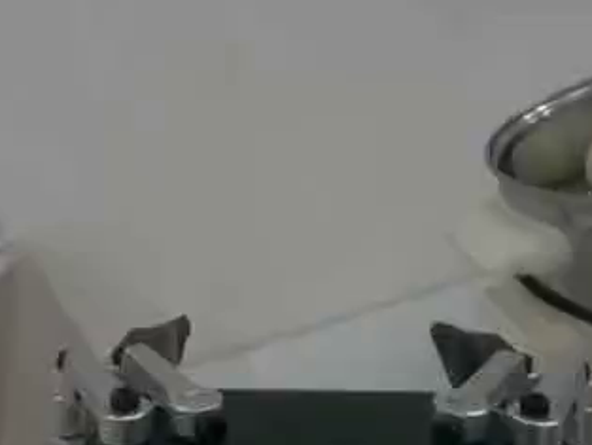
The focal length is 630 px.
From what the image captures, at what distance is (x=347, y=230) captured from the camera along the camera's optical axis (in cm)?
70.7

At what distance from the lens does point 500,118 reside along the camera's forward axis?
666 mm

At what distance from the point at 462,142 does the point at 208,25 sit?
0.297m

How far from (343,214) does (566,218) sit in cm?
39.2

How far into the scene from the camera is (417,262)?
72.2 cm

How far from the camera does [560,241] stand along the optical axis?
32.7 cm

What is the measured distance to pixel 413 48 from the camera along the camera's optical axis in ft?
2.092

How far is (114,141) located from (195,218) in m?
0.123

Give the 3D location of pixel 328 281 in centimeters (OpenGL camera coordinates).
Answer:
(3.7, -6.6, -72.8)

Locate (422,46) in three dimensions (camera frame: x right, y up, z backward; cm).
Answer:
(13.1, 18.2, -63.7)

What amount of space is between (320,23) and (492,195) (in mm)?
314

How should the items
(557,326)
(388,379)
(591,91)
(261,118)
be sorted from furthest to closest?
(261,118)
(388,379)
(591,91)
(557,326)

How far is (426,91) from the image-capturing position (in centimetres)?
65.4

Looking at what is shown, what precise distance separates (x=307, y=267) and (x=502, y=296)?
0.328 m

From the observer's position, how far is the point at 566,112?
47.4cm

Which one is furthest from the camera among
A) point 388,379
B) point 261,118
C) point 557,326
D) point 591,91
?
point 261,118

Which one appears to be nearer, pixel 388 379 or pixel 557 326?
pixel 557 326

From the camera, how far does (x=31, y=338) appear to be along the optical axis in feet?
2.434

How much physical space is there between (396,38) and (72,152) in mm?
366

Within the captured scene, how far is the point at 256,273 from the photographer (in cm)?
72.3

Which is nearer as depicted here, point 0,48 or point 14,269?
point 0,48

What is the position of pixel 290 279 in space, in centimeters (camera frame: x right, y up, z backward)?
(-0.7, -6.4, -72.6)
